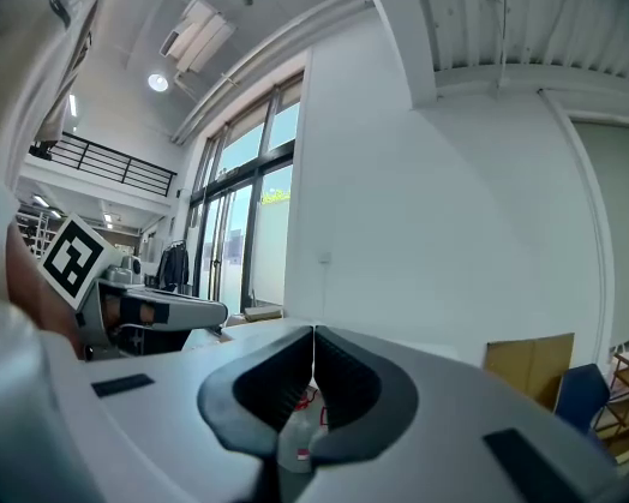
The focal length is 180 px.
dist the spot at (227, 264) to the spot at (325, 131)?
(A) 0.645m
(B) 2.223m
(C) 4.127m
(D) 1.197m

B

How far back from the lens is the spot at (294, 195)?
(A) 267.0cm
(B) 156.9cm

B

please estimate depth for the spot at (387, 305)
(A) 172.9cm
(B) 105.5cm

B

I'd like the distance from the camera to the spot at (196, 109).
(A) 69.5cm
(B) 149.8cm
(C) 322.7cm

C

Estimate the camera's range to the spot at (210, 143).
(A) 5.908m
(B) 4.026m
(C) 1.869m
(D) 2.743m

B

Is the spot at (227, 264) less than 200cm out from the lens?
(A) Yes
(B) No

B

